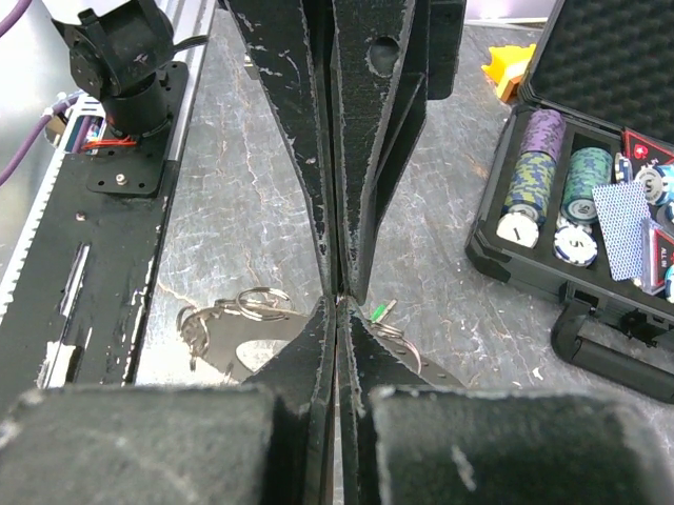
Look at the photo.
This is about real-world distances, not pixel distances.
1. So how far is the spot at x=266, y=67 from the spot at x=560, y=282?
Around 14.1 in.
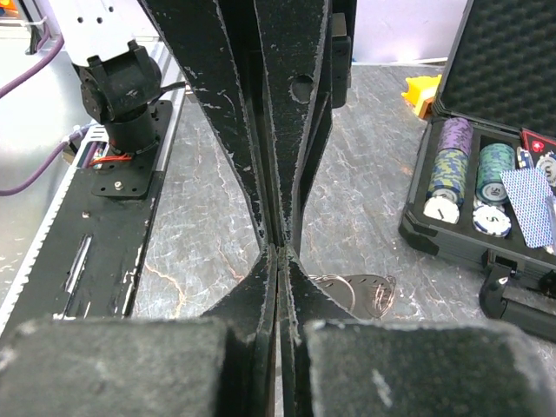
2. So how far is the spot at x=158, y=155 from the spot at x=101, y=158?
Around 2.9 in.
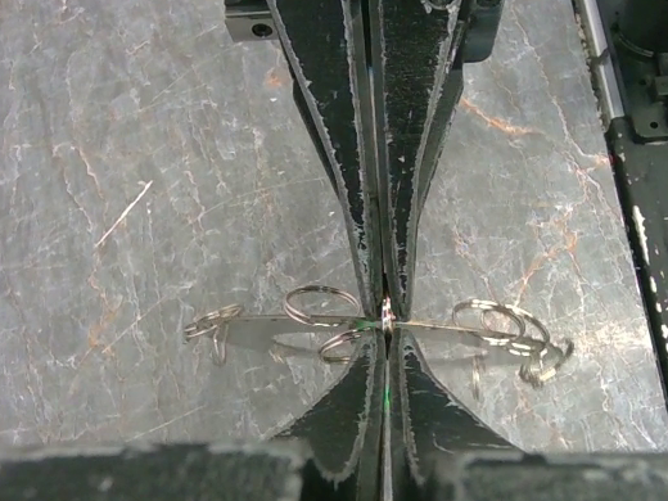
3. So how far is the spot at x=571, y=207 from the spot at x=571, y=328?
Around 3.6 in.
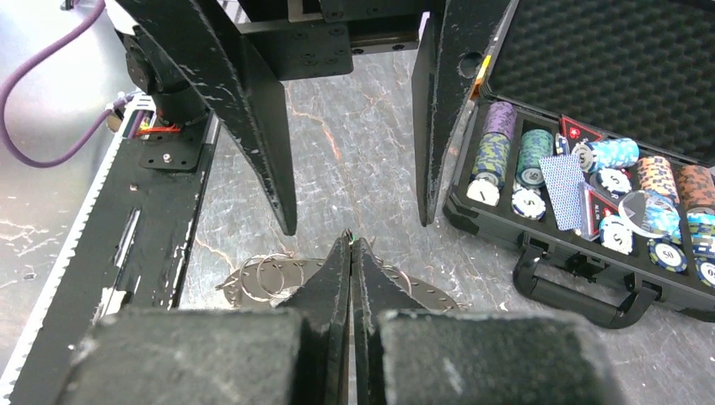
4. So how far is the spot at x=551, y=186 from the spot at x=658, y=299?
Around 6.1 in.
